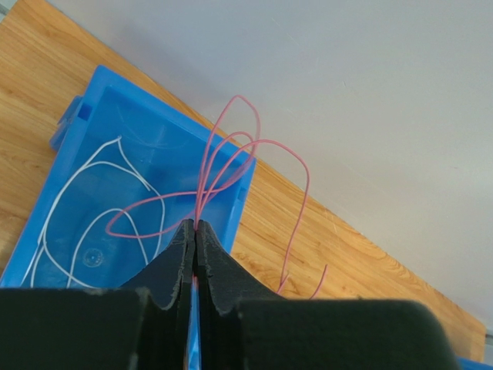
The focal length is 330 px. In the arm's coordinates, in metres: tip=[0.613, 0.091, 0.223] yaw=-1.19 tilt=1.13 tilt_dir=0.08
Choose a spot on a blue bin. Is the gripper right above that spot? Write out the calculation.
Blue bin: at (115, 112)
Spot straight below the gripper: (84, 234)
Error right in the image ≈ -0.003 m
Error up in the image ≈ 0.095 m
Image right, in the arm's axes = (cos(yaw), sin(yaw)) = (cos(-1.19), sin(-1.19)) = (0.372, -0.928)
Image up, in the arm's axes = (-sin(yaw), cos(yaw)) = (0.928, 0.372)
Move = error right × image right + error up × image up = -0.003 × (0.372, -0.928) + 0.095 × (0.928, 0.372) = (0.087, 0.038) m
New position = tip + move = (0.613, 0.091) + (0.087, 0.038) = (0.700, 0.129) m
Distance to move = √(0.087² + 0.038²) = 0.095 m
Lined up (within 0.02 m)? 0.095 ≥ 0.02, so no
